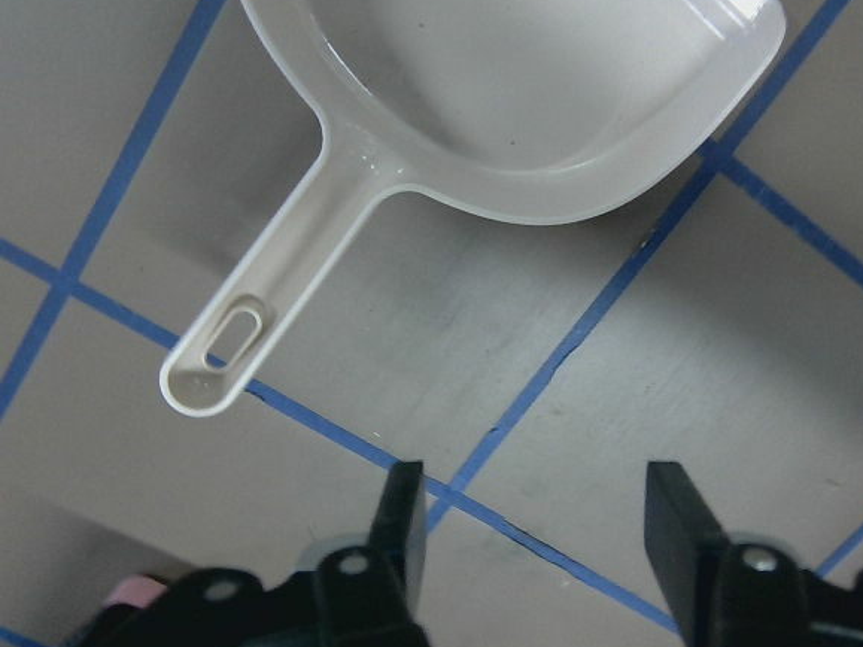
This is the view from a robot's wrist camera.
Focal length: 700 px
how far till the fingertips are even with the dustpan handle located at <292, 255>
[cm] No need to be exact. 15 cm
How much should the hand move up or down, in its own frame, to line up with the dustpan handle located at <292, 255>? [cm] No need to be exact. 4 cm up
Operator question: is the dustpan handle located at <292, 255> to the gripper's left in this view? yes
